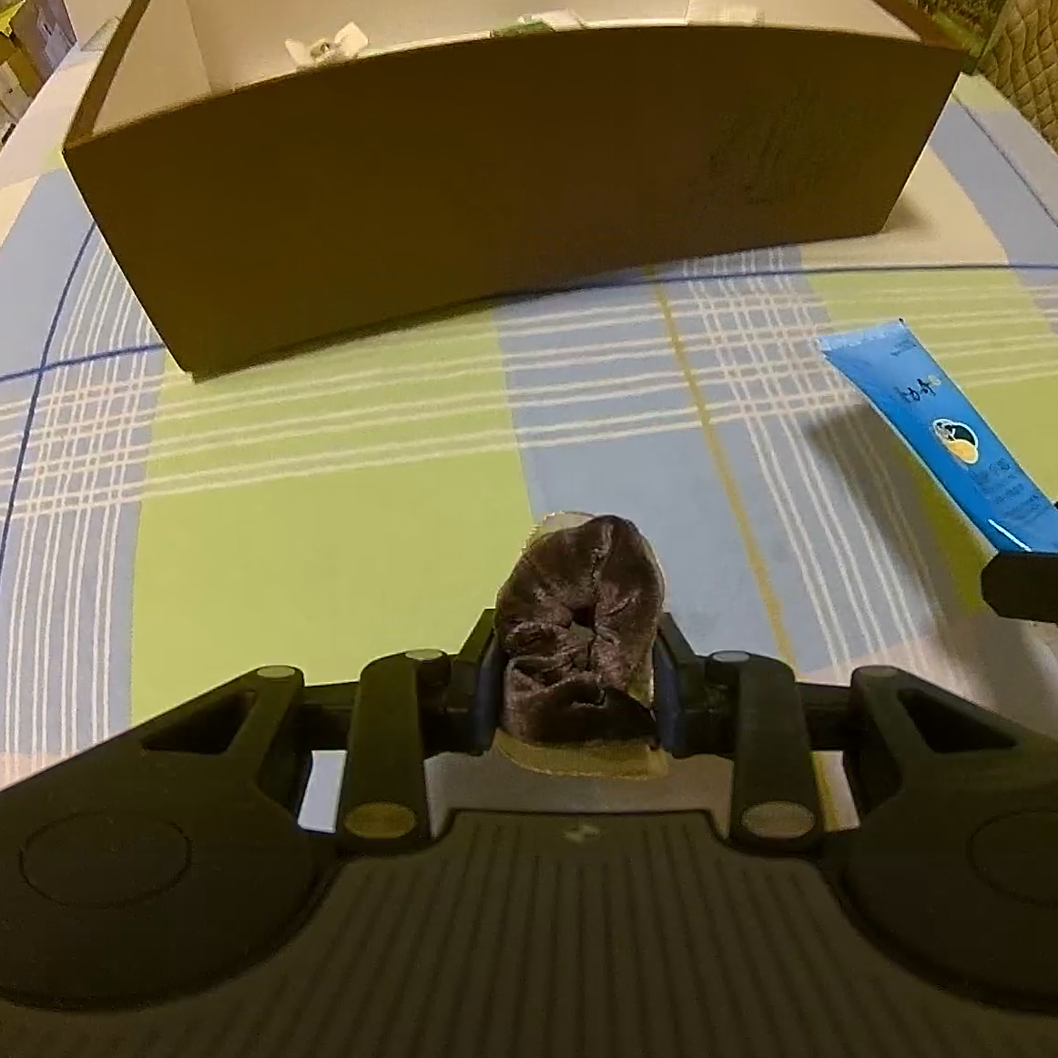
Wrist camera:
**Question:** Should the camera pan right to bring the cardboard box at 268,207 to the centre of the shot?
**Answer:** no

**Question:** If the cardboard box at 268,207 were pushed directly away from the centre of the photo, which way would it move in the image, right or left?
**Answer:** left

